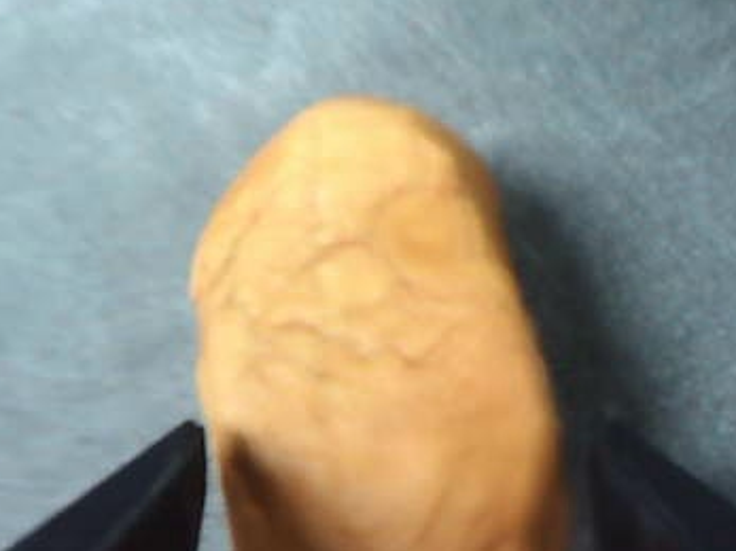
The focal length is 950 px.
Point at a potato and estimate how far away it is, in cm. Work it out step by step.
Location: (374, 395)
Edges: (211, 444), (547, 368)
Size in pixels = √((547 - 211)² + (444 - 368)²) = 344 px
Real size ≈ 4.1 cm
Depth = focal length × real size / size in pixels = 950 × 4.1 / 344 = 11.3 cm
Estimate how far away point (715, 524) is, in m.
0.09
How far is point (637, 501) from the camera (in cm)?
9.8
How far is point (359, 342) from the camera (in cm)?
11.1
